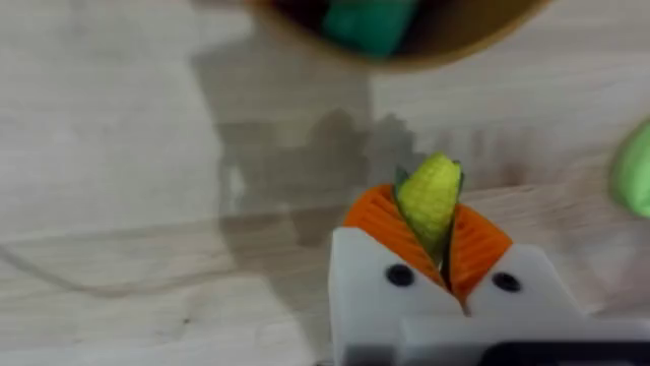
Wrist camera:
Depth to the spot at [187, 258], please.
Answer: approx. 23.9 centimeters
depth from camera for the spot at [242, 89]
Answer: approx. 20.3 centimeters
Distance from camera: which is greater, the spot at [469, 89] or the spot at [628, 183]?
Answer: the spot at [628, 183]
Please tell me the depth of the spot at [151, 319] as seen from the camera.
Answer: approx. 25.1 centimeters
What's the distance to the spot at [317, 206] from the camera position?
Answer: approx. 24.5 centimeters
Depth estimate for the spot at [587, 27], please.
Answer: approx. 23.4 centimeters
